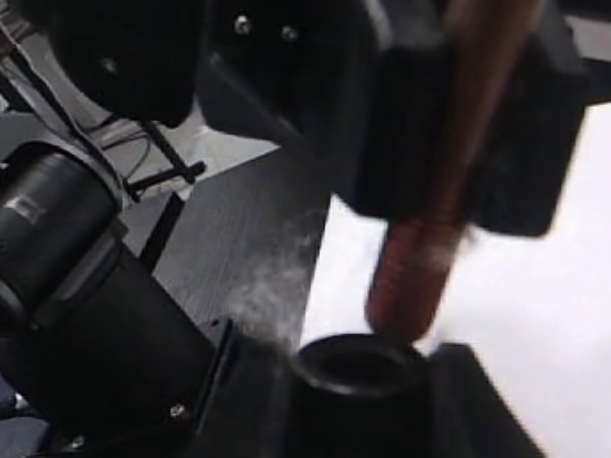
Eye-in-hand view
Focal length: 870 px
[request] What's the range from the camera to point 544,162 (cm)? Tell me briefly.
[reply] 9.5 cm from the camera.
[request] Point 523,20 vs point 334,228: is the first one nearer the camera? True or false?
[reply] True
[request] What's nearer the camera in this picture, point 251,309 or point 425,180? Tell me briefly.
[reply] The closer one is point 425,180.
[request] What's the range from the camera to point 43,171 (cm)? Tell me briefly.
[reply] It's 46.4 cm away.
[request] I need the actual distance from point 43,171 to point 523,20, not the on-screen one. Use cm. Tell me briefly.
[reply] About 40.8 cm.
[request] How far is point 123,100 from where the picture was taken (cm)? Tell me briefly.
[reply] 18.9 cm from the camera.
